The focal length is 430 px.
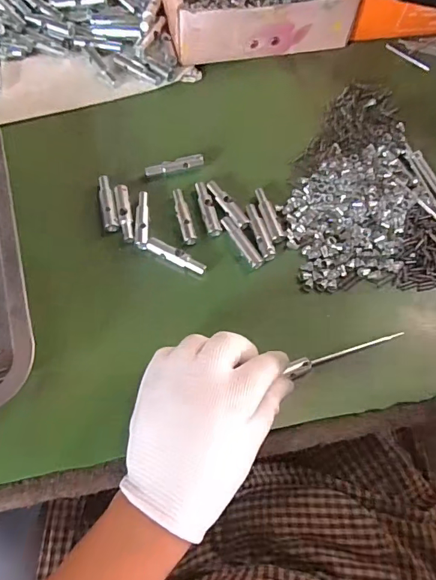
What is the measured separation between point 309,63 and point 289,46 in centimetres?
2.5

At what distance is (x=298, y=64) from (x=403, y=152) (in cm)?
13.9

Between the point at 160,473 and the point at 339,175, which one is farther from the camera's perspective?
the point at 339,175

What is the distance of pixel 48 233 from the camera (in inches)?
13.04

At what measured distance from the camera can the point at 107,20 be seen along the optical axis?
43.4 centimetres

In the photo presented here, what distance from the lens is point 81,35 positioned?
0.430 meters

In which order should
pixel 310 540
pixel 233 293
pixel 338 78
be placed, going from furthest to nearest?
pixel 338 78
pixel 310 540
pixel 233 293

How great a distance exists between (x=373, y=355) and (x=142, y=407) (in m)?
0.415

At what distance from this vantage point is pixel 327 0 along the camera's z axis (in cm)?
39.4

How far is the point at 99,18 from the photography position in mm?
434

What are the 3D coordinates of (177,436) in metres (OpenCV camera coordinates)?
(-0.024, 0.086, 0.247)

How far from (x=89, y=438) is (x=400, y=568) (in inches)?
11.46

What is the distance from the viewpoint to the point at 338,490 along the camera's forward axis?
1.278 feet

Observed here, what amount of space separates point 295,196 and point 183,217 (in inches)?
3.93

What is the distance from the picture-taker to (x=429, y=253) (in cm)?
35.0

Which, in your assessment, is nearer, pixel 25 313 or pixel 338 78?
pixel 25 313

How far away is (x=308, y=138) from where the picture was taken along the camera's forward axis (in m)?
0.397

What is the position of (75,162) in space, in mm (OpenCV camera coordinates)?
(-120, -106, 362)

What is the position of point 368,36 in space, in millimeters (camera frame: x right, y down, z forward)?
(152, -256, 446)

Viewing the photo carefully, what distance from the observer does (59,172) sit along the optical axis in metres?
0.353

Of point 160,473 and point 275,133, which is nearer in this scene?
point 160,473

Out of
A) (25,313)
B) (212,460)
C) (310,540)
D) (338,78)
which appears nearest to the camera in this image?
(212,460)

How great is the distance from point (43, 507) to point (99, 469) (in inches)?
6.13
